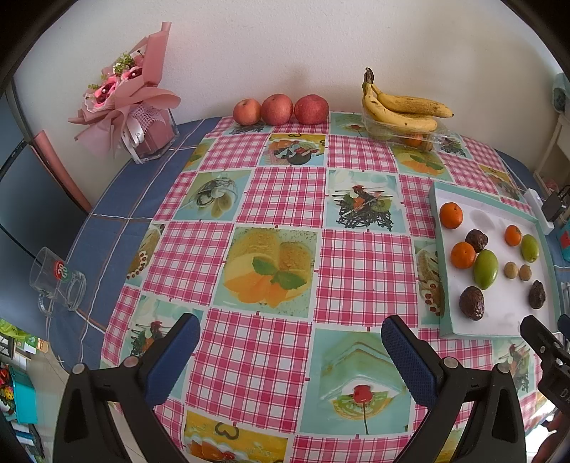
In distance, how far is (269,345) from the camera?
0.711 feet

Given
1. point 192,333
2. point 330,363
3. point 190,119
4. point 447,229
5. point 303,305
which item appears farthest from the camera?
point 190,119

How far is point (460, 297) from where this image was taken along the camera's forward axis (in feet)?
0.654

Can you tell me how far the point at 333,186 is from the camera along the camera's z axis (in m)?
0.326

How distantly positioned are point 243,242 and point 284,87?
43.0cm

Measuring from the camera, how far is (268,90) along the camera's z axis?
0.451m

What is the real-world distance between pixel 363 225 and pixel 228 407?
278mm

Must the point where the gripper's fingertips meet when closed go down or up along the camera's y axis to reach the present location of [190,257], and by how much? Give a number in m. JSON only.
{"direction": "up", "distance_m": 0.025}

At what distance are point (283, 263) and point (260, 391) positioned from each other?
0.153m

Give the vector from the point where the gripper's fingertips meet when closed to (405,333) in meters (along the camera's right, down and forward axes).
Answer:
(0.051, 0.002, -0.049)

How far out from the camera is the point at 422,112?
325 millimetres

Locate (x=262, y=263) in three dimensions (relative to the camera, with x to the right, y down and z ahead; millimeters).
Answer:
(-32, 16, 270)

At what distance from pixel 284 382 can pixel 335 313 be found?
0.301 feet

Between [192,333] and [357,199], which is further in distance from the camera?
[357,199]

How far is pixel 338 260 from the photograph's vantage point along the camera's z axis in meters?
0.262

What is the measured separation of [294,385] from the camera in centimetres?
19.1

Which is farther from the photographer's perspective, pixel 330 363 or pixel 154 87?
pixel 154 87

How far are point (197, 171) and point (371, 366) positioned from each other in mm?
431

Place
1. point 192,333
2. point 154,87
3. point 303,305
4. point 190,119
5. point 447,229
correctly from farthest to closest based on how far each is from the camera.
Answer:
point 190,119
point 154,87
point 447,229
point 303,305
point 192,333

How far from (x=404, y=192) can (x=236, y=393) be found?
14.25 inches

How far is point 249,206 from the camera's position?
32.4cm

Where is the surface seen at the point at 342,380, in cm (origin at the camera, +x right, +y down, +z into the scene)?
(5.5, 13.2, 18.9)

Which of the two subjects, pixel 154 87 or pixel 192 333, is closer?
pixel 192 333

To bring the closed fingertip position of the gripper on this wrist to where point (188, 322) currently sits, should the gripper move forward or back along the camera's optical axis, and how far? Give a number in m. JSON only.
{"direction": "back", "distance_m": 0.041}

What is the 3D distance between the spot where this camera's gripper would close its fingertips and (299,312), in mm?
110

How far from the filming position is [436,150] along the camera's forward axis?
0.363 m

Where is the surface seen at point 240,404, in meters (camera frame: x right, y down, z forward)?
(-0.049, 0.159, 0.181)
